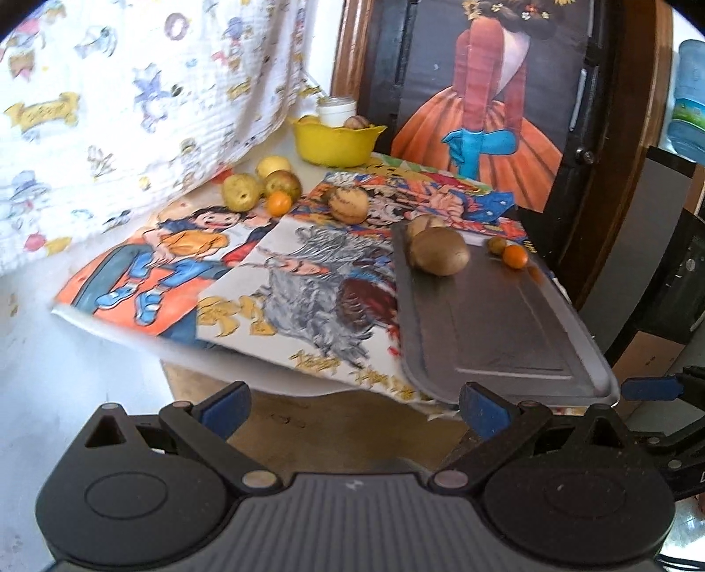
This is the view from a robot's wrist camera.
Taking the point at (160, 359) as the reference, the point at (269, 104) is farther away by 30.1 centimeters.
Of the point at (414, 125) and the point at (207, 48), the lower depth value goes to the point at (207, 48).
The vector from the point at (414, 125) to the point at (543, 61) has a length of 52.4 centimeters.
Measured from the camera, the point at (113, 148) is 20.8 centimeters away.
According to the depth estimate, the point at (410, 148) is 97.2 centimeters from the camera.
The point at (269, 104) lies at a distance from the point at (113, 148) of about 37.1 centimeters.
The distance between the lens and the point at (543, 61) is 70.9 centimeters.
